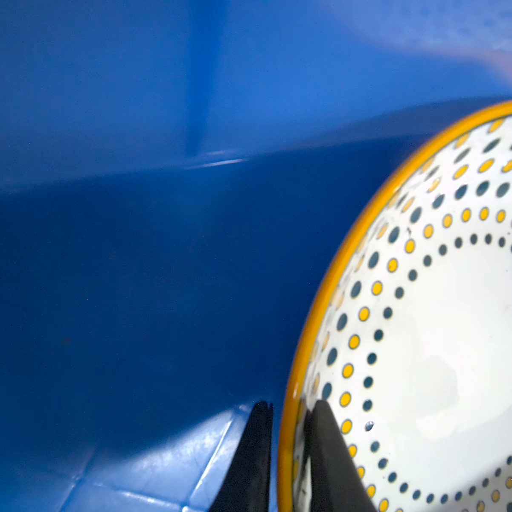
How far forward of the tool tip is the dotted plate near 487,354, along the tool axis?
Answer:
1.5 in
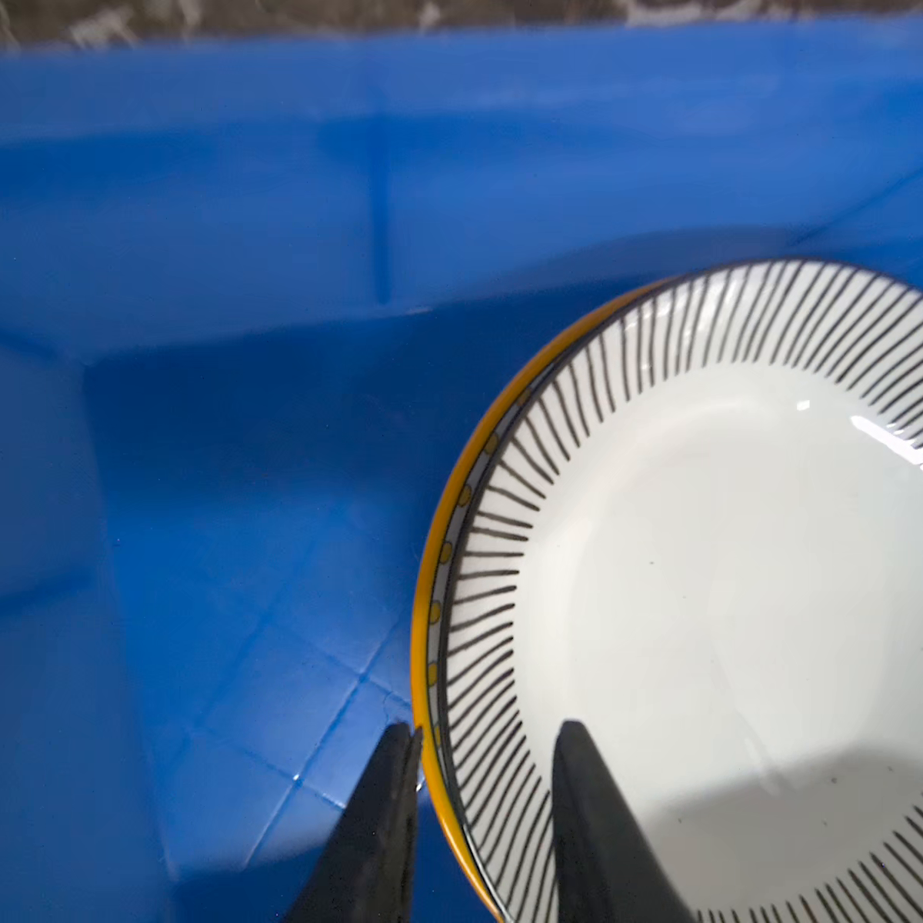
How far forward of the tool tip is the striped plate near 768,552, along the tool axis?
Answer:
2.9 in
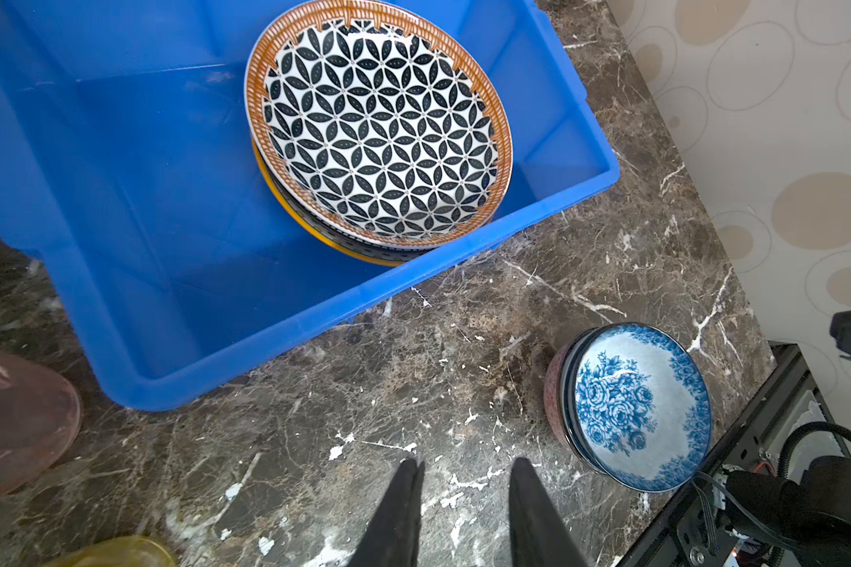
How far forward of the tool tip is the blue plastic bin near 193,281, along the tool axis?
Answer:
5.8 in
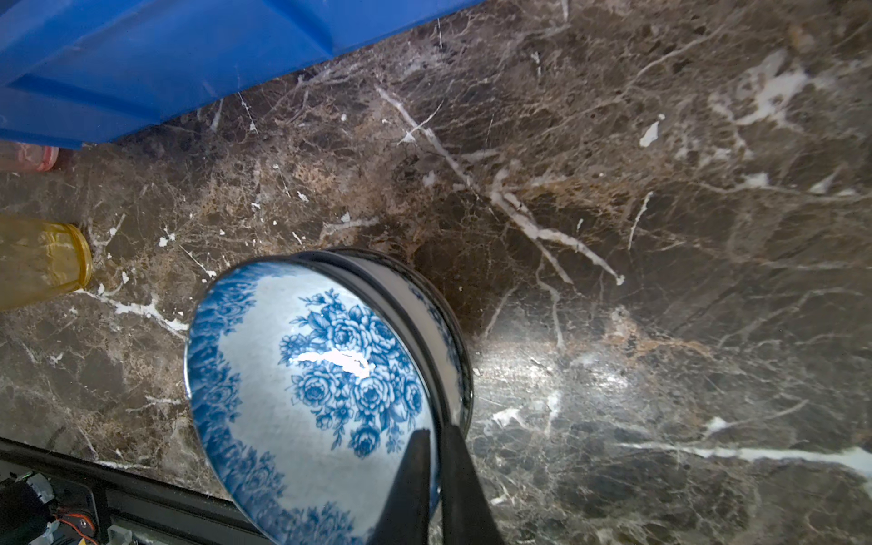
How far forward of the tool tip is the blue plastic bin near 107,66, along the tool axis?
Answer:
5.1 in
